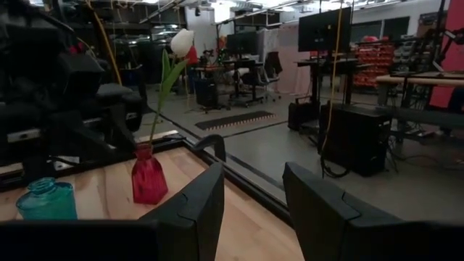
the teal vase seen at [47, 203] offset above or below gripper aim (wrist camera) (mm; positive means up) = -166
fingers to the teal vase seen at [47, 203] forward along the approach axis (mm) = 190
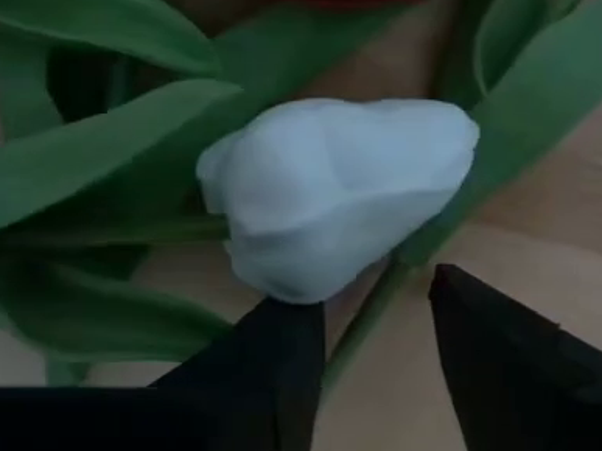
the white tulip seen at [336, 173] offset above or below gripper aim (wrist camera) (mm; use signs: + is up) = 32
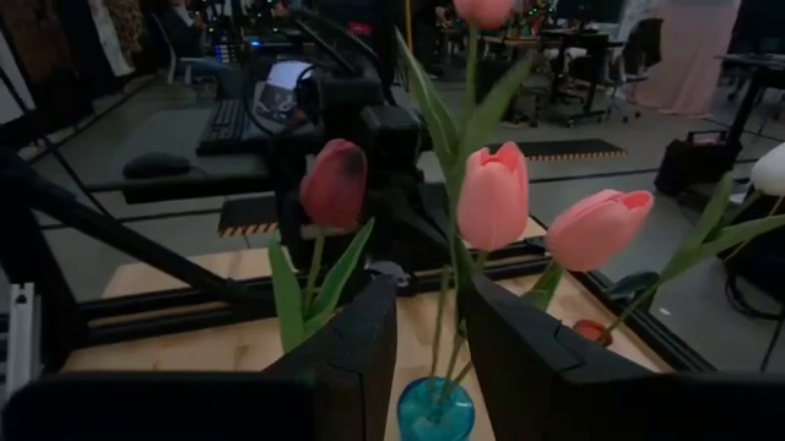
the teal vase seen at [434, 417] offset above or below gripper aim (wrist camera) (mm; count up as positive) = -218
